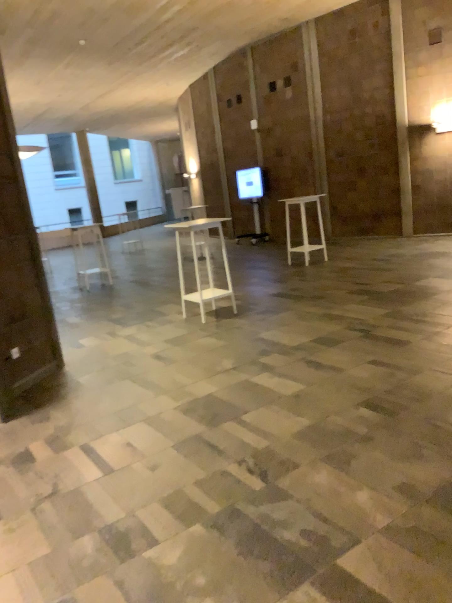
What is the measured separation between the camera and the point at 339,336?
15.5 feet

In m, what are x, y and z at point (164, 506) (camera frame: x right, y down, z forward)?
(-0.30, 1.06, 2.52)

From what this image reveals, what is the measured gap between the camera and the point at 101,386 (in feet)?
14.2

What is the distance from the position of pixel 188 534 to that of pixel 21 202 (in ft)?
11.9

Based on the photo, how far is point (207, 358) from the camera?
4707 mm

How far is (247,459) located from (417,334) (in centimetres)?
234

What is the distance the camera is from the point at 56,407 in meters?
3.99

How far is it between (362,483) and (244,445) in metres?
0.77

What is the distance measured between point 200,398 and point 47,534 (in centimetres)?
159

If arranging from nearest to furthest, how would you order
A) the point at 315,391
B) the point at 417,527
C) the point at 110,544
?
the point at 417,527
the point at 110,544
the point at 315,391

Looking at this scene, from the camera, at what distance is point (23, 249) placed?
4.66 m

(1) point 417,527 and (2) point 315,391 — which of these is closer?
(1) point 417,527

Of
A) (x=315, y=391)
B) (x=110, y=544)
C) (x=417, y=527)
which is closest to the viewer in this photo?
(x=417, y=527)

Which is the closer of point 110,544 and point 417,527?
point 417,527

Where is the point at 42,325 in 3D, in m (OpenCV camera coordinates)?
(-1.73, 0.29, 4.77)

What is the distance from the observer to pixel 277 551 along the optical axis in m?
2.11

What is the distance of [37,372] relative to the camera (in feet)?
14.8

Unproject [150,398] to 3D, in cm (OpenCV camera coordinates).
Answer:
(-58, 81, 394)

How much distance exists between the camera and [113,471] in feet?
9.59

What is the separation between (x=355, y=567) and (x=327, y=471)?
0.67 metres

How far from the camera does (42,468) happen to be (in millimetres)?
3066

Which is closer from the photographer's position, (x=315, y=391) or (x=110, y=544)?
(x=110, y=544)

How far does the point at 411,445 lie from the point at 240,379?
5.28 feet
